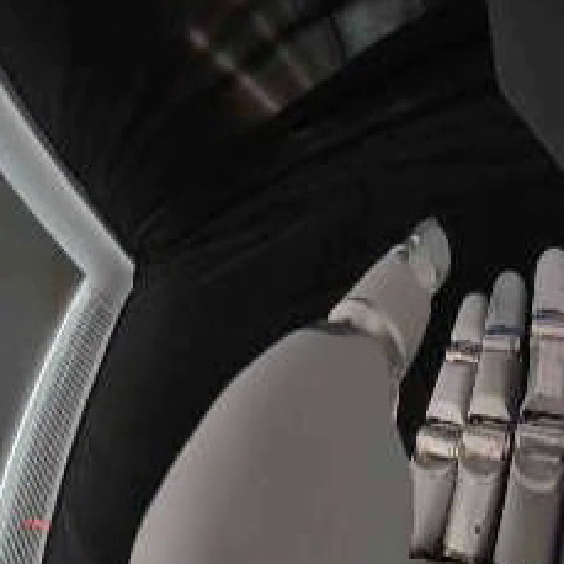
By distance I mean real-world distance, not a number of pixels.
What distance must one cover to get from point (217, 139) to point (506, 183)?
40.65 inches

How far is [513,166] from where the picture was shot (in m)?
0.71

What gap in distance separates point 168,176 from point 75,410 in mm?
829

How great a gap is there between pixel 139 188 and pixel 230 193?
1.381ft

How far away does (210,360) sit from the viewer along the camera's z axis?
91.7cm

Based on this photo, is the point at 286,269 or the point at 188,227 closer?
the point at 286,269

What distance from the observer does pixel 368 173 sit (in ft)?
3.23

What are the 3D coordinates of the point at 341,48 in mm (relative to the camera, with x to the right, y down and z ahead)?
(169, -666, 1104)

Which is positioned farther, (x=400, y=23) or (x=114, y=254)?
(x=114, y=254)

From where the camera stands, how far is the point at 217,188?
141.0cm

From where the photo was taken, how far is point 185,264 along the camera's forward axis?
4.295 feet

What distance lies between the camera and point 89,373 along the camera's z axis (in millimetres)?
1303

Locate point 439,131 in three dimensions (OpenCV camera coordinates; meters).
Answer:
(0.452, -0.385, 0.929)

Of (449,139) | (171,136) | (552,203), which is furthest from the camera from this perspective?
(171,136)

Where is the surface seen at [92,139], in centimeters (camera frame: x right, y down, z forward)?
(-79.5, -48.9, 130.7)

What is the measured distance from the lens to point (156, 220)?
152.5 cm

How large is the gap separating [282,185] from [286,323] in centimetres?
53.1

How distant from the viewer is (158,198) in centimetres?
146.6

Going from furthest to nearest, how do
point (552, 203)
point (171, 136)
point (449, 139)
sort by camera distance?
point (171, 136)
point (449, 139)
point (552, 203)

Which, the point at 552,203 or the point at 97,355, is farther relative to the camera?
the point at 97,355

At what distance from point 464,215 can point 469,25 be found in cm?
70.2

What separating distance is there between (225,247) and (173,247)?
0.38 m

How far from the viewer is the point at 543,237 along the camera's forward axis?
56.2cm
